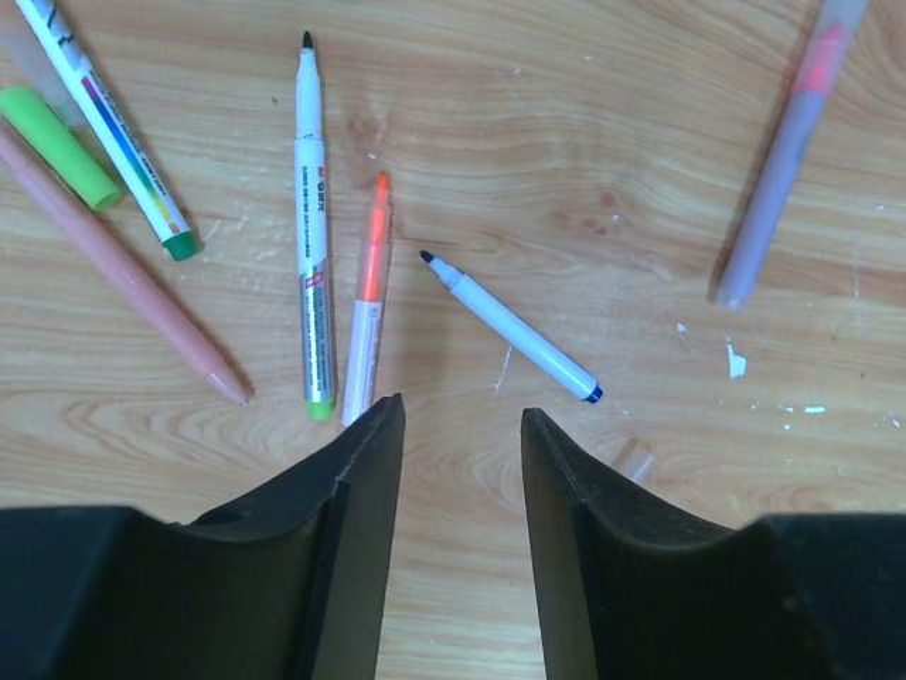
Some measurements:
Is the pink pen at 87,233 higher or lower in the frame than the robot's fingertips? higher
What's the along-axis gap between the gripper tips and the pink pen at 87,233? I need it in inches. 2.6
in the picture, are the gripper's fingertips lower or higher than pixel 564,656 higher
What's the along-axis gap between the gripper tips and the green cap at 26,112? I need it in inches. 3.5
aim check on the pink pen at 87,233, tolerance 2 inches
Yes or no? no
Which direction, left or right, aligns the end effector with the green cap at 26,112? left
